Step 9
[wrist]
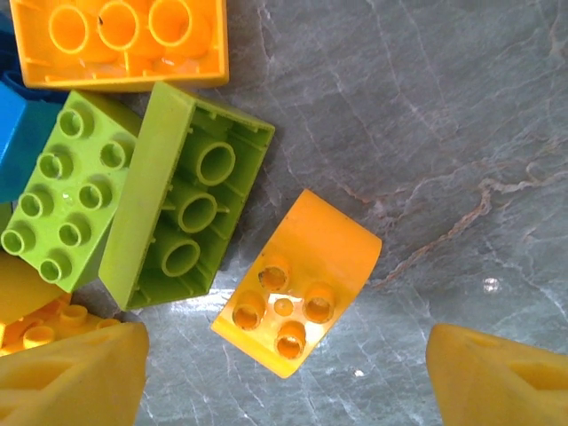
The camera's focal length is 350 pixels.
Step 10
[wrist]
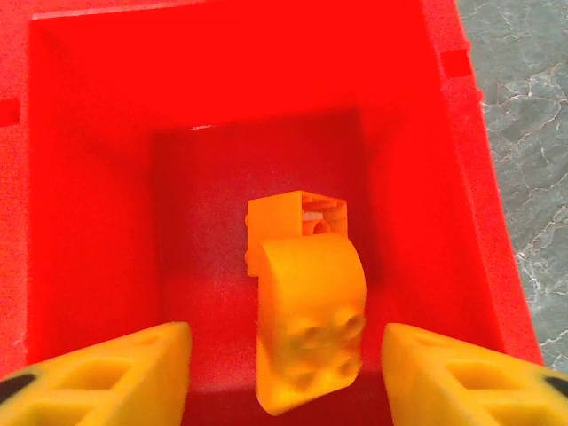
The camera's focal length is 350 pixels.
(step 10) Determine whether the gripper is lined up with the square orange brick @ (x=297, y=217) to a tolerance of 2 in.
yes

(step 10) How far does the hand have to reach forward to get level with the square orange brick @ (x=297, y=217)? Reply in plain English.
That'd be 1.5 in.

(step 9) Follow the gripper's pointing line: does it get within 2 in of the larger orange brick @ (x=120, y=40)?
no

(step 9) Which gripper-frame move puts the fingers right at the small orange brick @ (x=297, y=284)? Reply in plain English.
Shift 0.1 in to the right, 0.2 in up and 0.7 in forward.

